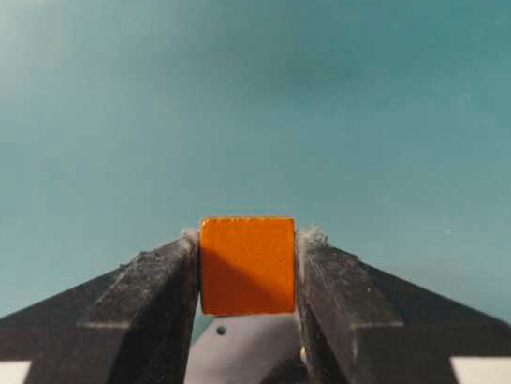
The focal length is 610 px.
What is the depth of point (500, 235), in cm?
31.0
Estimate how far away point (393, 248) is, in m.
0.32
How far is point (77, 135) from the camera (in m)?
0.33
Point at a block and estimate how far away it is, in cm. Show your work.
Location: (247, 264)
Opposite edges: (246, 217), (248, 314)
Size in the image = sqrt((248 - 246)**2 + (314 - 217)**2) = 97 px
True size ~ 2.5 cm
Distance from the camera = focal length * true size / size in the image = 610 * 2.5 / 97 = 15.7 cm
